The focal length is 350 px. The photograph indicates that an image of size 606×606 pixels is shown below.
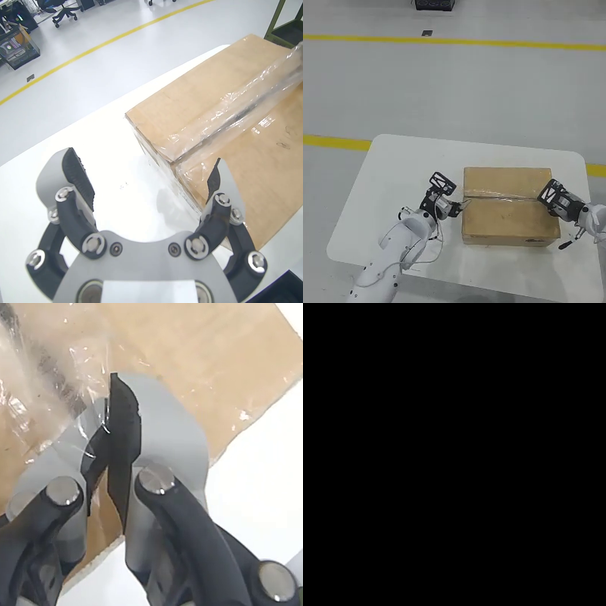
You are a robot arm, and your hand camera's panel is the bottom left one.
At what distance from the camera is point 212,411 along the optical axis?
0.587 ft

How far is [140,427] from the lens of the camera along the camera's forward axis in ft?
0.314

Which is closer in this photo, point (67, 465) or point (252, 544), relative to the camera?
point (67, 465)

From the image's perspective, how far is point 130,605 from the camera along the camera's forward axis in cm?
33.6

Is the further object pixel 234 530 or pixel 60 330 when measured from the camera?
pixel 234 530

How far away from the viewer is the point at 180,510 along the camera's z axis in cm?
8.3

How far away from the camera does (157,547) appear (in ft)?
0.295

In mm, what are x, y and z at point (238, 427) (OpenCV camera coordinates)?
(44, -14, 184)

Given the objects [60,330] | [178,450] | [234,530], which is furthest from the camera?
[234,530]

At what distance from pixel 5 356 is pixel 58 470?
81mm

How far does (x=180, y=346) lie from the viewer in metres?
0.173

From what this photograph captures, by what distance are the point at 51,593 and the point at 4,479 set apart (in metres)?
0.077

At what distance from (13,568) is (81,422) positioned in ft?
0.177

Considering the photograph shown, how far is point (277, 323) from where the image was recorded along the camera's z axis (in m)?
0.190

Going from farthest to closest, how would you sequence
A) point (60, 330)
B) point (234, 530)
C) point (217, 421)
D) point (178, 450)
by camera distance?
1. point (234, 530)
2. point (217, 421)
3. point (60, 330)
4. point (178, 450)

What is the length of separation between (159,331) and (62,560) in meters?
0.122

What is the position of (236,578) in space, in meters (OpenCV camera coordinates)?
(0.016, 0.024, 0.072)

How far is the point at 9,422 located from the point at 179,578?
10.7cm

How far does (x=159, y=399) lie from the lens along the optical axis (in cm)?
10.5

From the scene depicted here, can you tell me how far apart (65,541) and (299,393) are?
370mm

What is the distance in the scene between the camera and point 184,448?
3.84 inches

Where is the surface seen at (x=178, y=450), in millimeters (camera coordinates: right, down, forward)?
(7, -1, 97)
